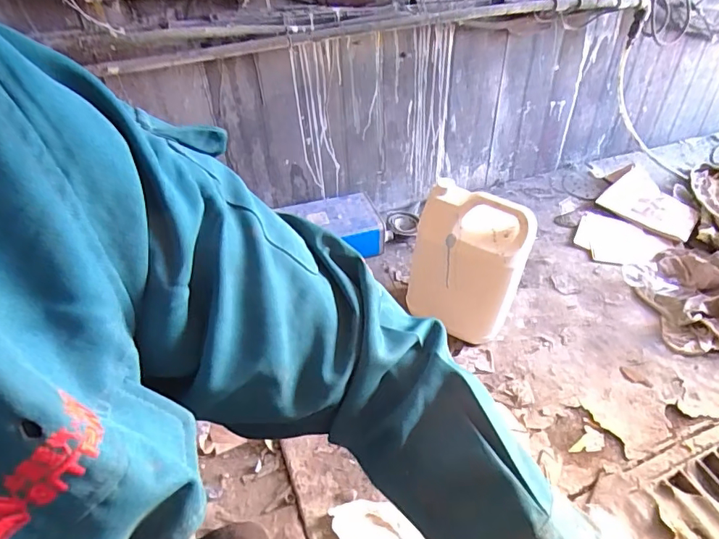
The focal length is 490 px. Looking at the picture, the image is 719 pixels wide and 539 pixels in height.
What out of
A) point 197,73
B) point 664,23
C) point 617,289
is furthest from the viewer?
point 664,23

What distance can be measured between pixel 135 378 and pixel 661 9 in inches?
65.07

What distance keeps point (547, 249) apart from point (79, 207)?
130.3 centimetres

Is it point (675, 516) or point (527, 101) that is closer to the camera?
point (675, 516)

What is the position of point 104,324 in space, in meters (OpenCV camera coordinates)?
(-0.104, 0.023, 0.212)

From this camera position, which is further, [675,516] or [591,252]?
[591,252]

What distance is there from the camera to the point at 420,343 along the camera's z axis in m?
0.33

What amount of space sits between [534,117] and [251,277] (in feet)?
4.68

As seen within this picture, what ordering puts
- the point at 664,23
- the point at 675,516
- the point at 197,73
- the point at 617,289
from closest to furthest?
the point at 675,516 → the point at 197,73 → the point at 617,289 → the point at 664,23

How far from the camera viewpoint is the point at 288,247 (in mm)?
297

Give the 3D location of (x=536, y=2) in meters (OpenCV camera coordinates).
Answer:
(0.422, -0.636, 1.139)

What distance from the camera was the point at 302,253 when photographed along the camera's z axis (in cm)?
30.9

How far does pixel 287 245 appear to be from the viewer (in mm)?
296

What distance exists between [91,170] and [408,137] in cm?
123.2

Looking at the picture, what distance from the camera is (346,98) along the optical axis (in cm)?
122.1

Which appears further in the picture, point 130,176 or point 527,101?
point 527,101

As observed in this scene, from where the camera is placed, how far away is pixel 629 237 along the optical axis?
4.461 ft

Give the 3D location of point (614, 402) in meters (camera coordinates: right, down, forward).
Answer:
(0.526, 0.275, 0.975)

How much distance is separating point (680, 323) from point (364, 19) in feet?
3.32

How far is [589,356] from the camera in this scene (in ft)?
3.53

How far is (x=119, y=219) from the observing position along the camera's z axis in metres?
0.21

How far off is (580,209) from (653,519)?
0.93 metres

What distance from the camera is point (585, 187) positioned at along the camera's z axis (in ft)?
5.06
